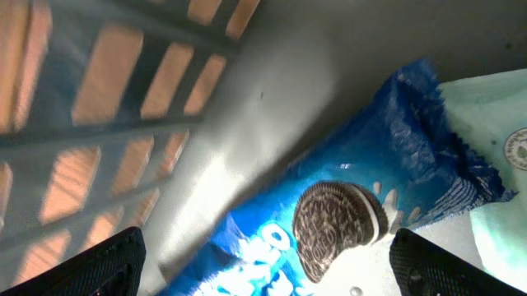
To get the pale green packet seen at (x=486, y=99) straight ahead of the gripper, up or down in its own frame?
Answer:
Go up.
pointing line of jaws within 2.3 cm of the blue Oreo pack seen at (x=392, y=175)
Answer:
No.
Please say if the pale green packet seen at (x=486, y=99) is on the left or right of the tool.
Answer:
I'm going with right.
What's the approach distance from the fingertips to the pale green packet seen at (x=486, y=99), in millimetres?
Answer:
It's 25 mm.
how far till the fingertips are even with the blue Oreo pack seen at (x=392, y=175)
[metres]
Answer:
Approximately 0.016 m.
